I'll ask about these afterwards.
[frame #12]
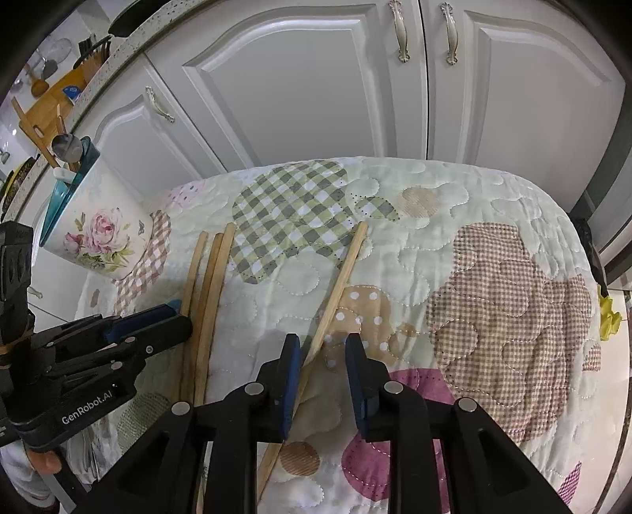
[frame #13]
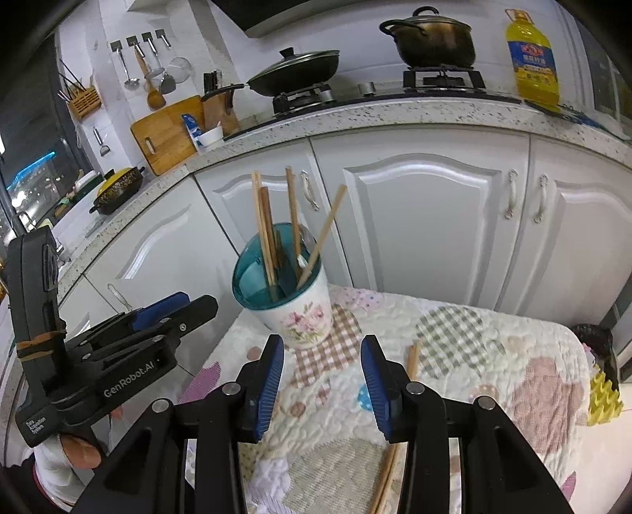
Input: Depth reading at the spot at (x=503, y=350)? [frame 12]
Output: ~3.9 inches
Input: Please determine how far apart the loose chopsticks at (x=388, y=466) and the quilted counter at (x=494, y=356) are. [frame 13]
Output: ~7.4 inches
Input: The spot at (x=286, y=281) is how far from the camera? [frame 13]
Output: ~13.6 inches
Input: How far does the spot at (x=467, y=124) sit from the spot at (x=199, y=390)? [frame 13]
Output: ~24.9 inches
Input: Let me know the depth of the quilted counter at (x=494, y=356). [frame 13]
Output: ~9.5 inches
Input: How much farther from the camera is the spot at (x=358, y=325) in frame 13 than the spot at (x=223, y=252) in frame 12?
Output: 6.9 inches
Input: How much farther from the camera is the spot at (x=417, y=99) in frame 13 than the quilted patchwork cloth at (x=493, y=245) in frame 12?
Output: 7.3 inches
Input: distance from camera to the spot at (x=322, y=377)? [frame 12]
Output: ~4.8 inches
